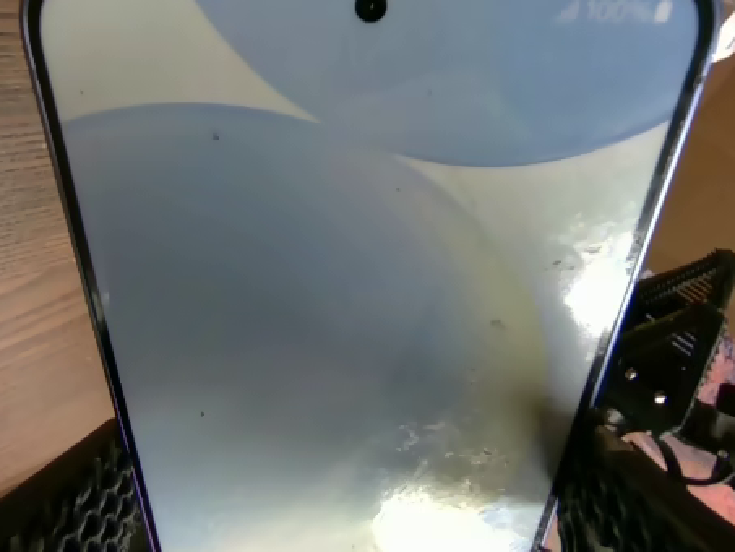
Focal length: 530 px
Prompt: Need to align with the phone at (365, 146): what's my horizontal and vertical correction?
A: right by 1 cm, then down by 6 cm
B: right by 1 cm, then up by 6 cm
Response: B

